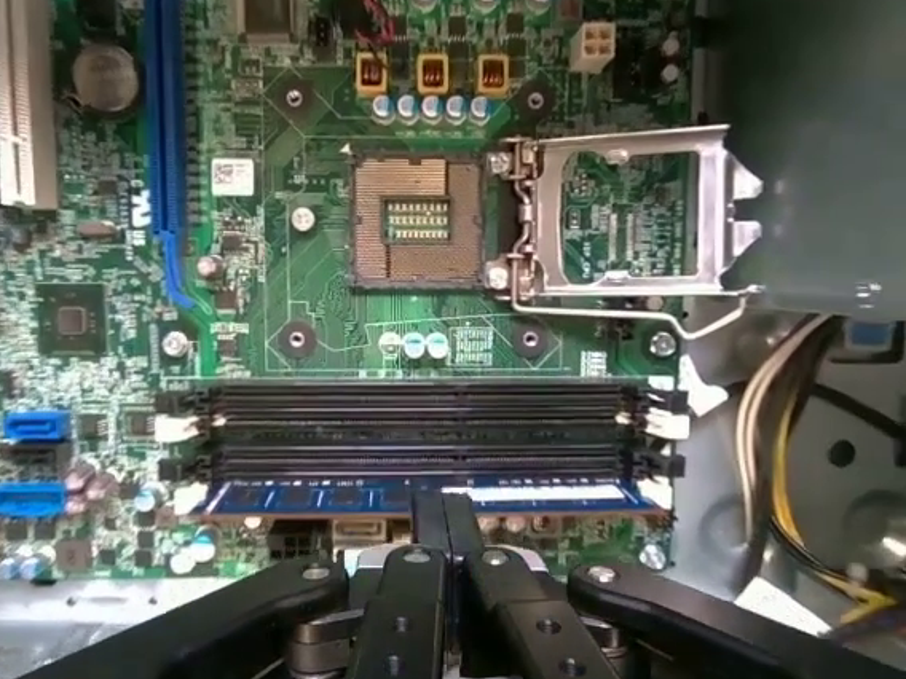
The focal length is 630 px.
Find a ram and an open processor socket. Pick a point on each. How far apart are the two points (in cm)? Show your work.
Ram: at (300, 498), depth: about 19.3 cm
Open processor socket: at (415, 219), depth: about 19.9 cm
Difference in the image plane: about 9.3 cm
Depth difference = 19.9 - 19.3 = 0.6 cm
Total distance = sqrt(difference in the image plane^2 + depth difference^2) = sqrt(9.3^2 + 0.6^2) = 9.3 cm
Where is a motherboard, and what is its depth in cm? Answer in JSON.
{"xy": [284, 294], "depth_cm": 20.2}
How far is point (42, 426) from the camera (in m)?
0.198
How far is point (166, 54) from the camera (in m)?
0.187
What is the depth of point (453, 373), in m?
0.205
